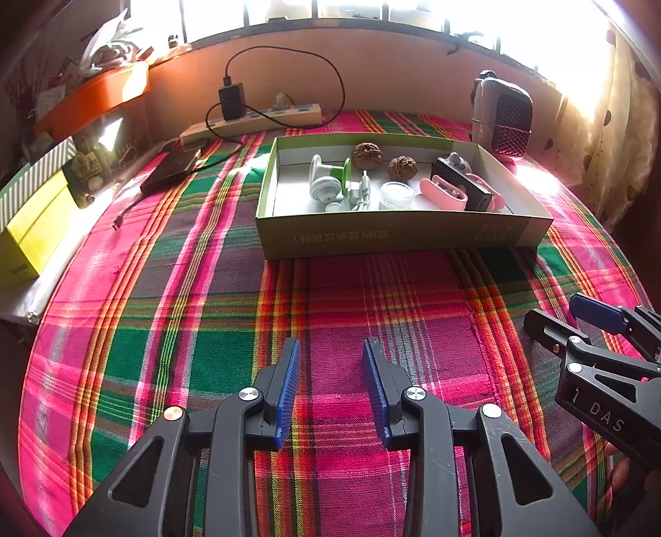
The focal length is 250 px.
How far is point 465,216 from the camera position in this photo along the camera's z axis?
0.486 feet

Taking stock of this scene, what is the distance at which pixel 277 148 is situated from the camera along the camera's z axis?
23.3 centimetres

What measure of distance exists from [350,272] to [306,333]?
5.0 centimetres

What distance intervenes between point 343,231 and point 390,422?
0.112 m

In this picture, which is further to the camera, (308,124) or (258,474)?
(308,124)

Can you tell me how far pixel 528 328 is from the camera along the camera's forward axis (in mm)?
126

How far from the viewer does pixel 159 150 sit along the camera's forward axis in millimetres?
380

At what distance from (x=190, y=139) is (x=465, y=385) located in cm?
49.4

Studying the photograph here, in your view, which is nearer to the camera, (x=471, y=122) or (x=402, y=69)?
(x=402, y=69)

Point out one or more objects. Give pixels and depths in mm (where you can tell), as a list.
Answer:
- shallow green box (396, 237): 160 mm
- clear jar (396, 194)
- green-and-white gadget (330, 181): 187 mm
- charger (232, 102): 333 mm

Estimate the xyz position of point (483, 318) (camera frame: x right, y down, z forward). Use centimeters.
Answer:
(9.4, 2.3, 13.6)

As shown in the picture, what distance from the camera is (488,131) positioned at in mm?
260

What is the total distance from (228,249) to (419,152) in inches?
8.91

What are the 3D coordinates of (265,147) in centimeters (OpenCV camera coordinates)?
(-8.8, -18.1, 30.5)

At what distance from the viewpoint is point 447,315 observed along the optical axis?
139mm

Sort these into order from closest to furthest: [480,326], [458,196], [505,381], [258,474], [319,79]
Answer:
[258,474] < [505,381] < [480,326] < [458,196] < [319,79]

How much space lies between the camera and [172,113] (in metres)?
0.395

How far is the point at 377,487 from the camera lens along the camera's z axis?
83mm
